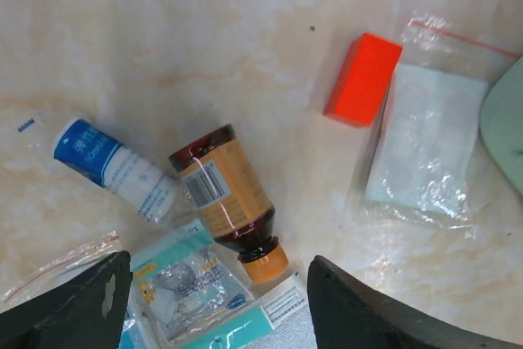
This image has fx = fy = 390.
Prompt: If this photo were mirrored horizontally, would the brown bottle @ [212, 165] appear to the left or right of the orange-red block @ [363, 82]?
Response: right

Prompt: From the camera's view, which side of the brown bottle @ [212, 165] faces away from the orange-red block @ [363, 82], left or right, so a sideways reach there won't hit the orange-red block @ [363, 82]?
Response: left

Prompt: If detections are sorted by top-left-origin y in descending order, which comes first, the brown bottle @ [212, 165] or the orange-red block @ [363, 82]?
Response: the brown bottle

